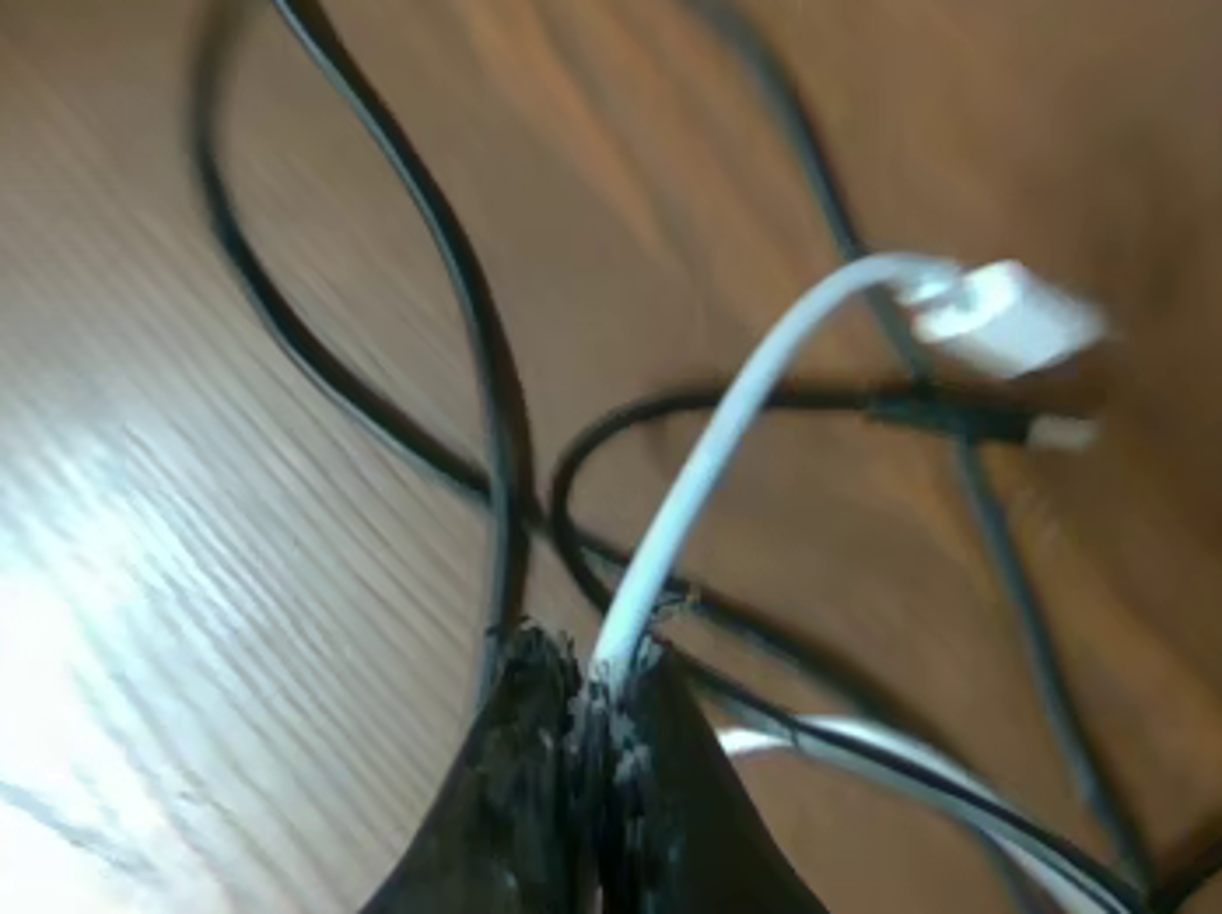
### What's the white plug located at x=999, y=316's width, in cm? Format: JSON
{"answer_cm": 3}

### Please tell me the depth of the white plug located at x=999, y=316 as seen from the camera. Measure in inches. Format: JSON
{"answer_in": 10}

